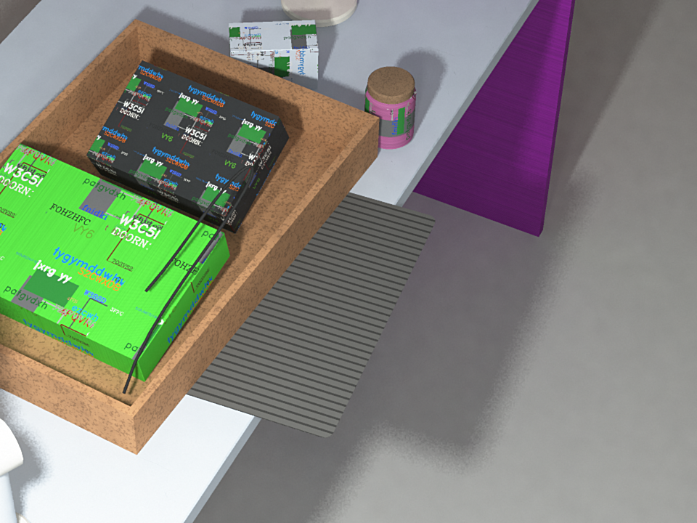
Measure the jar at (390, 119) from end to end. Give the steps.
Physical size ≈ 11.6 cm
Edge pixels: (390, 66), (390, 149)
Size in pixels = 149 − 66 = 83 px
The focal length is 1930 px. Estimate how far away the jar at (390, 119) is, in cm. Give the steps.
Depth = focal length × physical size ÷ size in pixels = 1930 × 11.6 ÷ 83 = 269.7 cm
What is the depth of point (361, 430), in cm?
323.0
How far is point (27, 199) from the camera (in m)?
2.501
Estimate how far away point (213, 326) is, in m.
2.390
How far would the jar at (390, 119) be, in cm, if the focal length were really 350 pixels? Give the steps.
Depth = focal length × physical size ÷ size in pixels = 350 × 11.6 ÷ 83 = 48.9 cm
